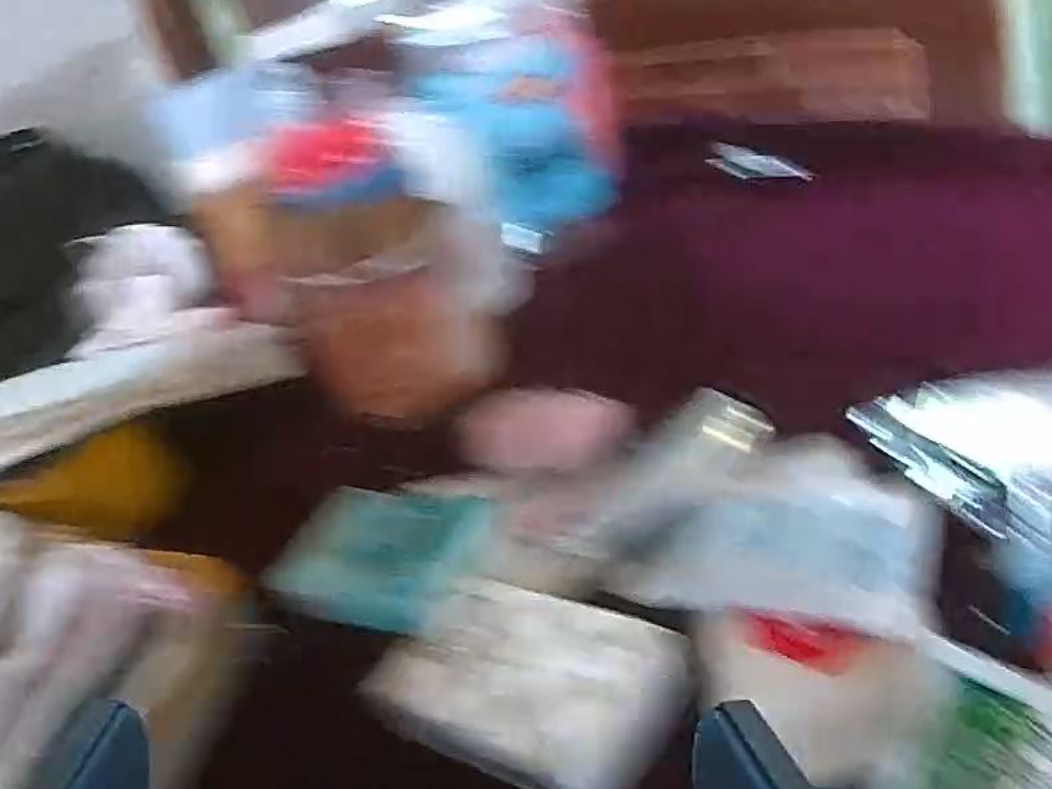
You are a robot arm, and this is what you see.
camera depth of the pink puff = 12.4 inches
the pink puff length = 2.7 inches
